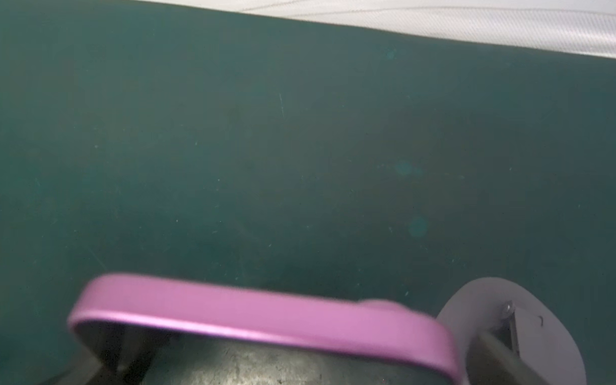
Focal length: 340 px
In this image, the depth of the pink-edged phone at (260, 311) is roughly 5.7 cm.
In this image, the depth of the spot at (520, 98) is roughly 28.5 cm.
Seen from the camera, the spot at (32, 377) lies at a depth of 21.6 cm.
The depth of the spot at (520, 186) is 25.6 cm.
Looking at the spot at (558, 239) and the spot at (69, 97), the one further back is the spot at (69, 97).
